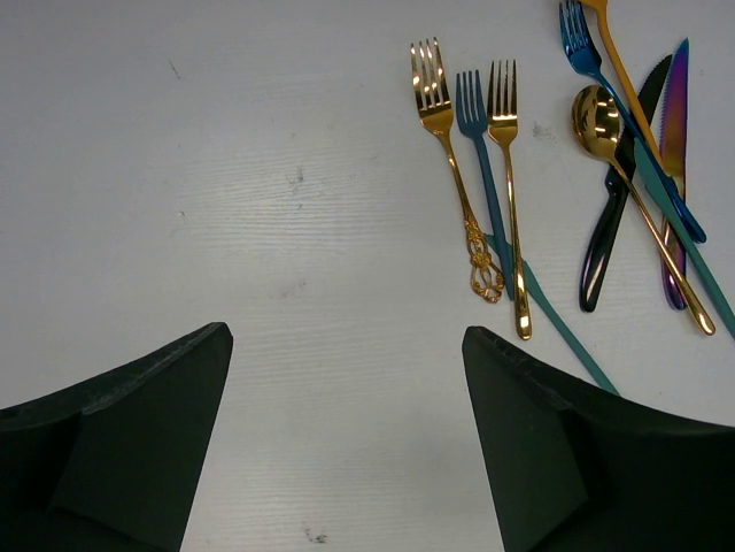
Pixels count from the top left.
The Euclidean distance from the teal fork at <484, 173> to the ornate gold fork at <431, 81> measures 3.3 inches.
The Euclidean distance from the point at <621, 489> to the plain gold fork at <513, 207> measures 12.2 inches.
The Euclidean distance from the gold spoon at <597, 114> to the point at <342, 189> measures 7.8 inches.
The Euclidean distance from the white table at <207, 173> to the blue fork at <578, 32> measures 12.3 inches.
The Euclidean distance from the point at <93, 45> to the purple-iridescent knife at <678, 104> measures 18.3 inches.
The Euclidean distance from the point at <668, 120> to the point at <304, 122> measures 11.3 inches.
